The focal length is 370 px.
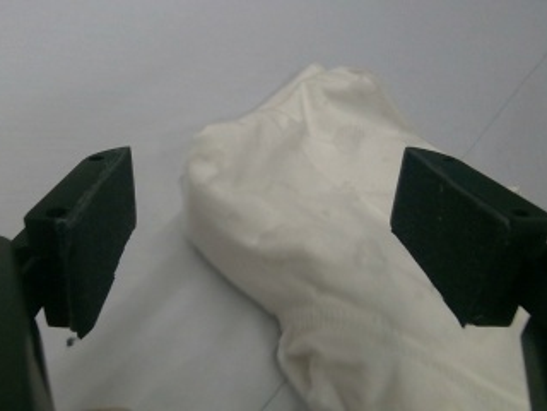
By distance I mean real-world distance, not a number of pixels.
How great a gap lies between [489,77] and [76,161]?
0.871ft

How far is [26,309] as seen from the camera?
2.23 inches

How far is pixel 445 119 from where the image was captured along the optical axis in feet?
0.751

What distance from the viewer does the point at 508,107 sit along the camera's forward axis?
25.5 cm

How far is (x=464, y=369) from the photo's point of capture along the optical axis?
0.521 feet

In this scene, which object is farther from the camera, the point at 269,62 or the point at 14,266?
the point at 269,62

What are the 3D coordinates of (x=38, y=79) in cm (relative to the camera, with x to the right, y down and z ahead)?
(-11.1, -6.0, 16.5)

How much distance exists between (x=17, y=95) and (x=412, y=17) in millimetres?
258

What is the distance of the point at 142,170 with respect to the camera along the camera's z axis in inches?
6.31

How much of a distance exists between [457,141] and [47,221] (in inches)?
8.64

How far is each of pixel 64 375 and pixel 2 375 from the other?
0.089m

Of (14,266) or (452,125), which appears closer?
(14,266)

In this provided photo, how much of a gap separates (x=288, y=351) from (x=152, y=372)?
51 mm

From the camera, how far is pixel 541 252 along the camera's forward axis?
7.6 cm

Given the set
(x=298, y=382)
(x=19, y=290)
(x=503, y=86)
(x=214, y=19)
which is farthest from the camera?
(x=503, y=86)

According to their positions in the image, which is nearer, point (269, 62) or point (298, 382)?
point (298, 382)

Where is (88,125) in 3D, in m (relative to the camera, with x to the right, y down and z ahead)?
(-0.085, -0.036, 0.162)

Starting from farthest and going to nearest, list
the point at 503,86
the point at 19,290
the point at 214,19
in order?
1. the point at 503,86
2. the point at 214,19
3. the point at 19,290

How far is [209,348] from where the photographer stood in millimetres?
137

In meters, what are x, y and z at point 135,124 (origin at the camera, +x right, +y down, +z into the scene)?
(-0.065, -0.038, 0.169)

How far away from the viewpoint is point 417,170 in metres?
0.098

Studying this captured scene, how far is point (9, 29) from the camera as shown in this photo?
0.563ft

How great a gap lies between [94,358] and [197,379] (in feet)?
0.121
